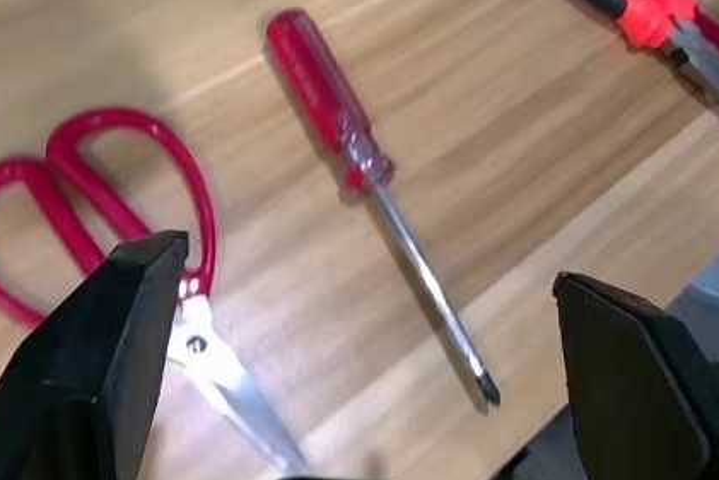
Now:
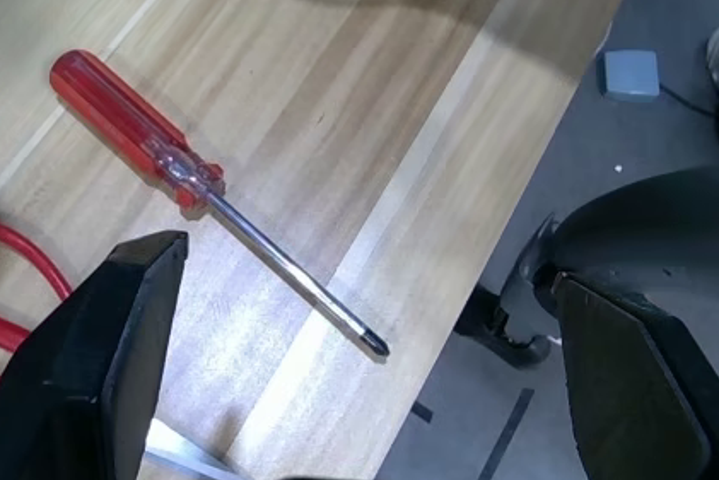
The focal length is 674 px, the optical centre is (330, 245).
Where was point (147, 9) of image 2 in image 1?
[370, 6]
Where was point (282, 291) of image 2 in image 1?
[409, 305]
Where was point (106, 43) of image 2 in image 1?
[322, 19]
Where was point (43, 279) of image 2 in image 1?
[189, 200]
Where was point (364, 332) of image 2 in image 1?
[482, 373]
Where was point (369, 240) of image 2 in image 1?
[506, 292]
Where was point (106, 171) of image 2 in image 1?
[284, 128]
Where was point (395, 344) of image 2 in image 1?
[500, 398]
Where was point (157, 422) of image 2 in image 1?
[247, 378]
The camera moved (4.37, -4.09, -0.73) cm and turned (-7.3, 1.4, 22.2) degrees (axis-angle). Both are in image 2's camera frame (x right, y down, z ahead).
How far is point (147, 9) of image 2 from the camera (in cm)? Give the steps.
Same point in image 1: (370, 6)
Lens distortion: small
Corrected for the turn = (370, 6) rotated by (7.3, -1.4, -22.2) degrees = (240, -88)
Parallax in y = -88 − 9 = -97 px
Pixels from centre = -88 − 245 = -333 px
Depth = (focal length × move down − pixels from centre × move ahead) / parallax = (674 × (-4.09) − (-333) × (-0.73)) / (-97) = (-2756.66 − 243.09) / (-97) = -2999.75 / (-97) = 30.9 cm
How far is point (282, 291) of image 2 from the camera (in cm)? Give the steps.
Same point in image 1: (409, 305)
Lens distortion: small
Corrected for the turn = (409, 305) rotated by (7.3, -1.4, -22.2) degrees = (393, 190)
Parallax in x = 393 − 282 = 111 px
Pixels from centre = 393 − 330 = 63 px
Depth = (focal length × move right − pixels from centre × move ahead) / parallax = (674 × 4.37 − 63 × (-0.73)) / 111 = (2945.38 − (-45.99)) / 111 = 2991.37 / 111 = 26.9 cm
